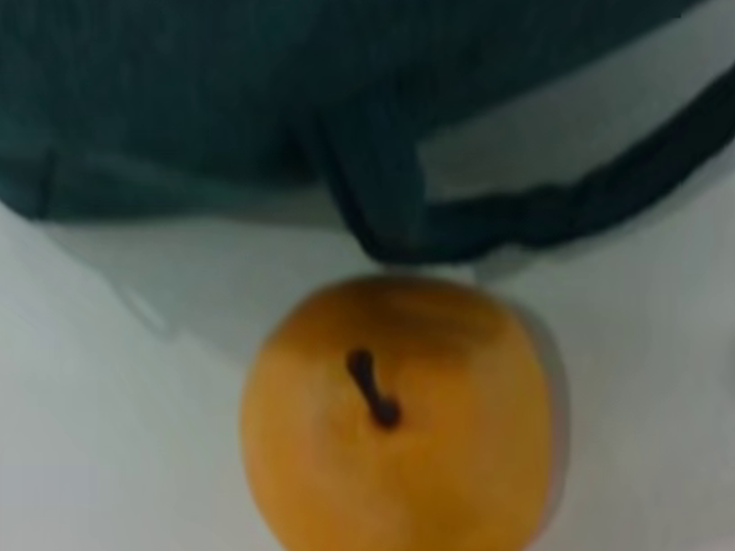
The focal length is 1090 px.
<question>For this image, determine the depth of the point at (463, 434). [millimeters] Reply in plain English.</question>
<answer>The point at (463, 434) is at a depth of 220 mm.</answer>
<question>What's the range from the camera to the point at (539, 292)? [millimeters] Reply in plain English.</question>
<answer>The z-distance from the camera to the point at (539, 292) is 281 mm.</answer>
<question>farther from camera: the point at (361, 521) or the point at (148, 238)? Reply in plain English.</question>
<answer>Between the point at (361, 521) and the point at (148, 238), the object deeper in the scene is the point at (148, 238).</answer>
